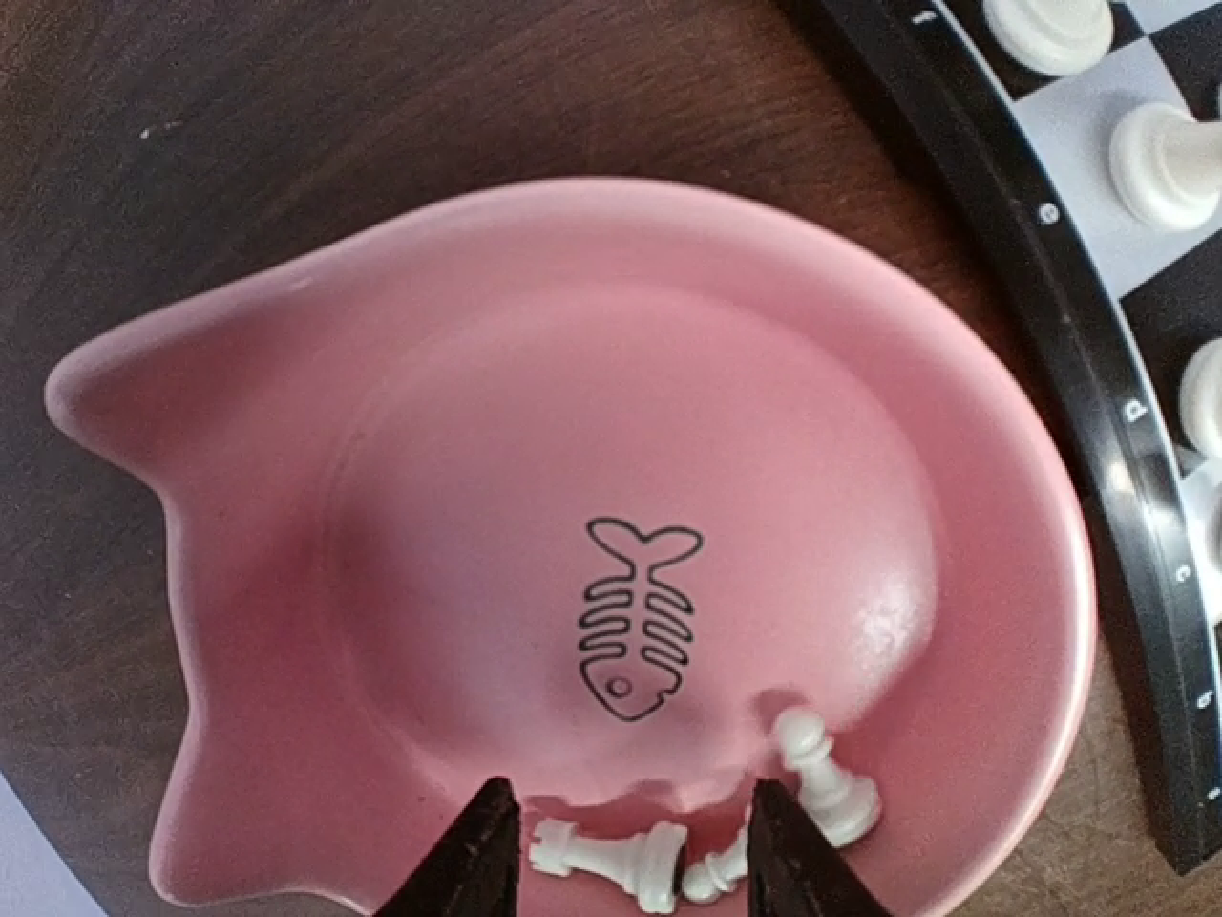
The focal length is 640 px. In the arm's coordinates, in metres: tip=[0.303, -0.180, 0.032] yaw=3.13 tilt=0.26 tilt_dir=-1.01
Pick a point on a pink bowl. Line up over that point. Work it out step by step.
Pink bowl: pixel (548, 482)
Where the gripper would land: (647, 758)
Error right in the image ≈ -0.016 m
Error up in the image ≈ 0.051 m
Image right, in the arm's axes = (cos(yaw), sin(yaw)) = (cos(3.13), sin(3.13)) = (-1.000, 0.012)
Image up, in the arm's axes = (-sin(yaw), cos(yaw)) = (-0.012, -1.000)
Move = error right × image right + error up × image up = -0.016 × (-1.000, 0.012) + 0.051 × (-0.012, -1.000) = (0.015, -0.051) m
Target = tip + move = (0.303, -0.180) + (0.015, -0.051) = (0.318, -0.231) m
Distance to move = √(0.015² + (-0.051)²) = 0.053 m
Lined up before moving (within 0.02 m)? 0.053 ≥ 0.02, so no
